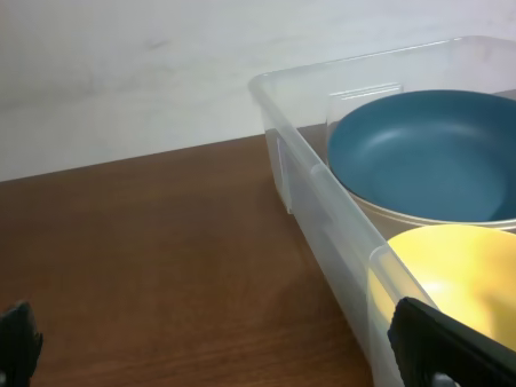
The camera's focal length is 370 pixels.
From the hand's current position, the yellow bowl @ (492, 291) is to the right.
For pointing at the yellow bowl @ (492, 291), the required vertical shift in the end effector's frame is down.
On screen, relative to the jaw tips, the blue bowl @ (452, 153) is higher.
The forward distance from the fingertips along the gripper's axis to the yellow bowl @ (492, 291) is 0.123 m.
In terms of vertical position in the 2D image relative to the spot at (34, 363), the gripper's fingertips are further up.
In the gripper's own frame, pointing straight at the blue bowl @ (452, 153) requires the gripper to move down.
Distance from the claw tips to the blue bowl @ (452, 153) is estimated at 0.392 m.
